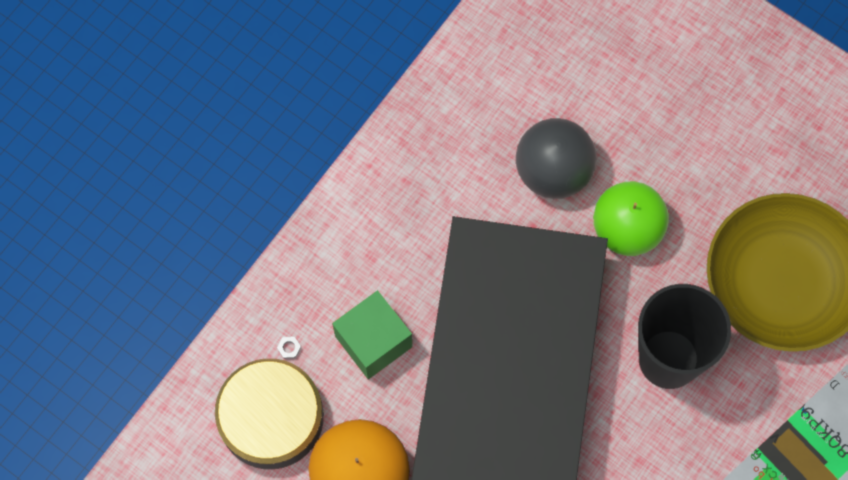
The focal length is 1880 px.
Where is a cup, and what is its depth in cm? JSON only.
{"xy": [681, 334], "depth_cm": 152.7}
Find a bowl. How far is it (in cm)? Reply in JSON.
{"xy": [783, 271], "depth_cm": 154.3}
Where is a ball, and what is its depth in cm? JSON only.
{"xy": [556, 158], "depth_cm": 150.9}
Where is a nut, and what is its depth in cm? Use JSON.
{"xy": [292, 354], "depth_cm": 152.1}
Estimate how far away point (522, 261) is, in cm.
149.3
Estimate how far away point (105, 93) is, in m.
2.399
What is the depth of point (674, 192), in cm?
156.8
